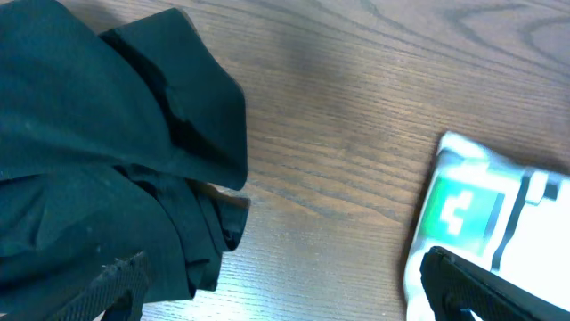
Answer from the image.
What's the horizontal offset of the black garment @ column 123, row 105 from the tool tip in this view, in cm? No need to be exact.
left 13
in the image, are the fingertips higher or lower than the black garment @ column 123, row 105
lower
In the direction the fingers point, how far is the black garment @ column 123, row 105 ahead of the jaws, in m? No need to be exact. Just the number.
0.15
